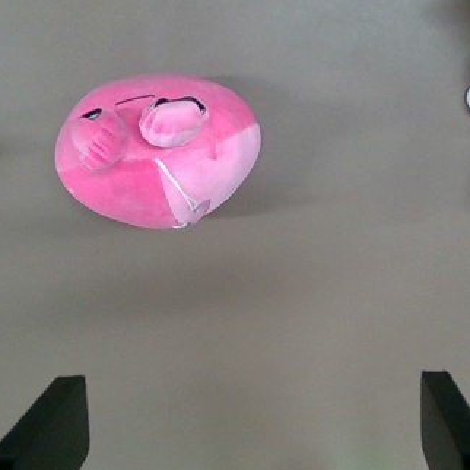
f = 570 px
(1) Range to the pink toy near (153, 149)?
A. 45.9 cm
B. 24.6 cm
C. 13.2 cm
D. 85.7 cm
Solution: A
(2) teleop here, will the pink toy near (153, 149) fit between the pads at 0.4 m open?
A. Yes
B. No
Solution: A
